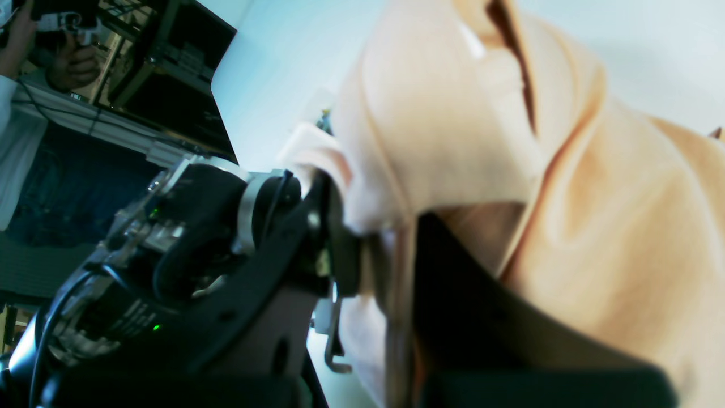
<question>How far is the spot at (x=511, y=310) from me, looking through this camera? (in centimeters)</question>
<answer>It's about 6.0 cm away.</answer>
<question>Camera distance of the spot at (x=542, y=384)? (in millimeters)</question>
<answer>The camera is 38 mm from the spot at (x=542, y=384).</answer>
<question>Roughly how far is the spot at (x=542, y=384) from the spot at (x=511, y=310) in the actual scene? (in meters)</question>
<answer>My estimate is 0.024 m.</answer>
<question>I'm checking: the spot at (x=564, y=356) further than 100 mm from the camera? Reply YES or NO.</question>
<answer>NO.</answer>
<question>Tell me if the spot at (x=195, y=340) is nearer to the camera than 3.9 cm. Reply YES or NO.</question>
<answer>NO.</answer>
